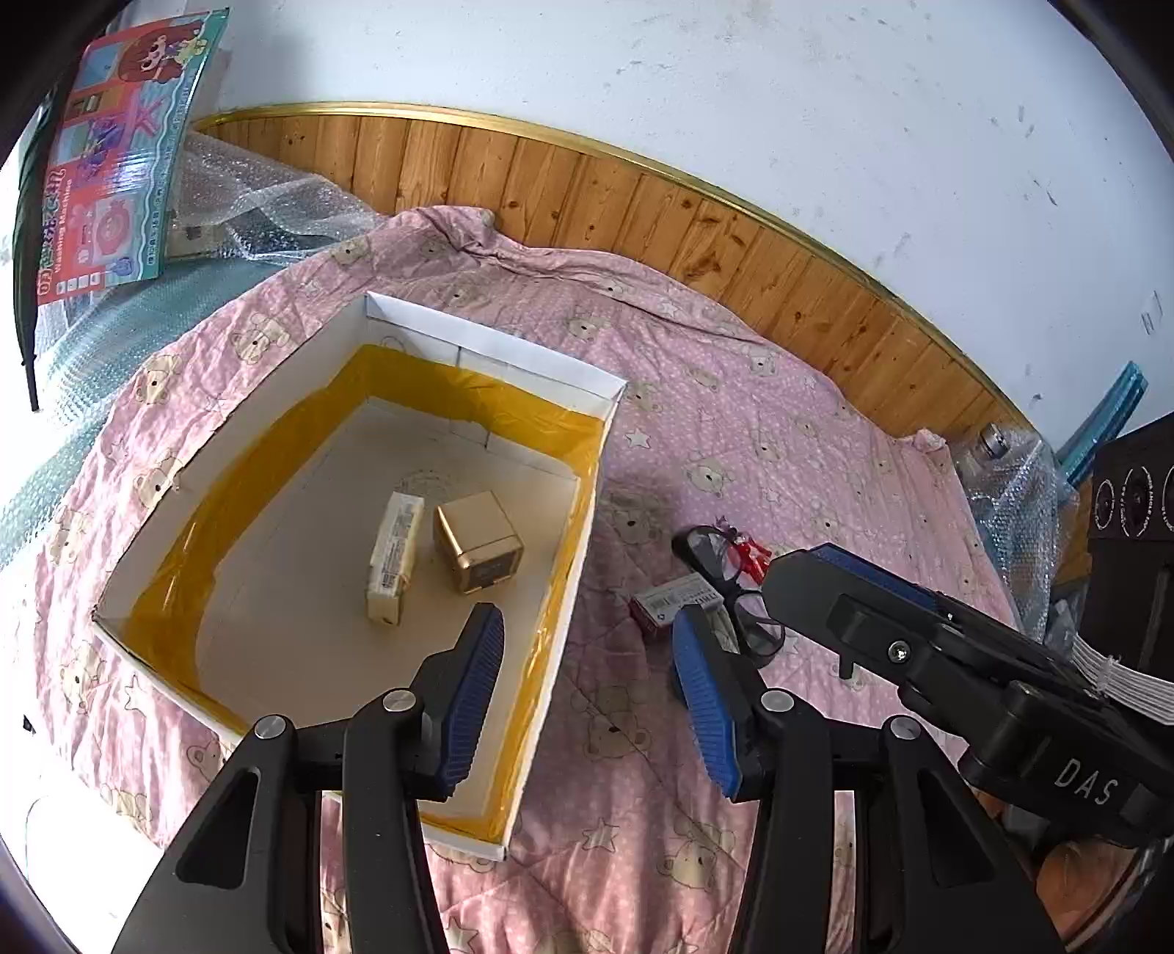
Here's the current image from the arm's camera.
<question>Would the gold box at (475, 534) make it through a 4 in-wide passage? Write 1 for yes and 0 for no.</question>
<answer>1</answer>
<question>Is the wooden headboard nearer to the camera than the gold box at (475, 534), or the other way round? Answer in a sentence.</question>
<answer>Between the gold box at (475, 534) and the wooden headboard, the one more in the foreground is the gold box.</answer>
